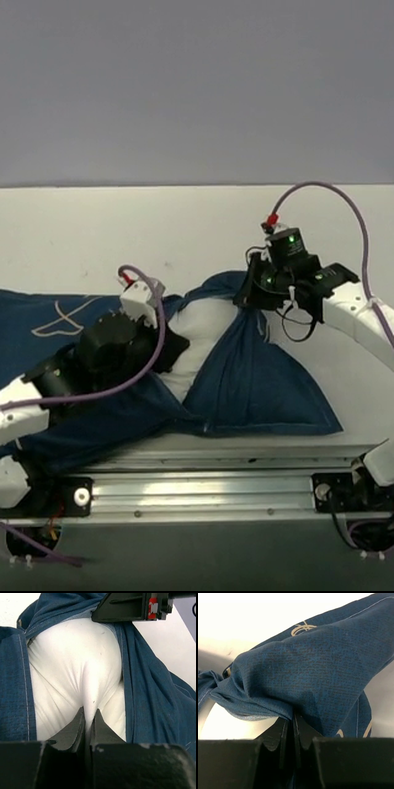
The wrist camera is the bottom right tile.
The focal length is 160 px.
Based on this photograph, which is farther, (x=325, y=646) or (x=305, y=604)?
(x=305, y=604)

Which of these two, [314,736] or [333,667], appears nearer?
[314,736]

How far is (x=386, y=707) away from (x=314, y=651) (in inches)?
6.50

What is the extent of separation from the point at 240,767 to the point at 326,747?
0.058ft

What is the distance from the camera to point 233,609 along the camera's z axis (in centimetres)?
31.3

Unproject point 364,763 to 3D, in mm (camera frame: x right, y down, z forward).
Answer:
(13, 14, 30)

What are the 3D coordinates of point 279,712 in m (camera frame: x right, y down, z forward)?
(-0.013, 0.016, 0.120)

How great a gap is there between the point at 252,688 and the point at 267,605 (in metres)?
0.22

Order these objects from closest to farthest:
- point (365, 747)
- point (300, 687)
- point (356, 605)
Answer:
point (365, 747) → point (300, 687) → point (356, 605)

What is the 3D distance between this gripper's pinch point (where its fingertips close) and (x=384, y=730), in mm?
165

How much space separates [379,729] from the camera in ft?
0.78

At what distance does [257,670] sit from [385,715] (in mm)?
199

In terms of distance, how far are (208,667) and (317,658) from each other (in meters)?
0.32

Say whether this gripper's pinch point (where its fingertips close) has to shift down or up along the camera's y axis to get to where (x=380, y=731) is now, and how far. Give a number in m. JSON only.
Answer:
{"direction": "down", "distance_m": 0.041}

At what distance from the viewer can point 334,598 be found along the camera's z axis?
9.01 inches

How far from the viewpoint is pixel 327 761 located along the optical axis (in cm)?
3.0

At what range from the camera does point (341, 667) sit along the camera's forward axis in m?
0.12

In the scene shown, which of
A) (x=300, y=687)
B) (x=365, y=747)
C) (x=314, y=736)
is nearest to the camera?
(x=365, y=747)

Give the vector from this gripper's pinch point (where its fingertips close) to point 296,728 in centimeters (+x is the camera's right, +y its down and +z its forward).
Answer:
(0.7, 0.4, -5.2)

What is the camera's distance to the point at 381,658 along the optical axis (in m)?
0.14

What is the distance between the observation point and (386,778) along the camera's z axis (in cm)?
2.9

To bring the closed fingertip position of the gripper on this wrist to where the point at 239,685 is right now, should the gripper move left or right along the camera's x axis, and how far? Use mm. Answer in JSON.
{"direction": "left", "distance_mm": 39}

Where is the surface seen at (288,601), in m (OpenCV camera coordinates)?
(-0.012, -0.148, 0.261)

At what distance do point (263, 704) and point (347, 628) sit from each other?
3.63 inches

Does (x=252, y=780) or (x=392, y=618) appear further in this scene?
(x=392, y=618)

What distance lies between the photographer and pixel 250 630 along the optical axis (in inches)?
11.92

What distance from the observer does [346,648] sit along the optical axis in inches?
4.99
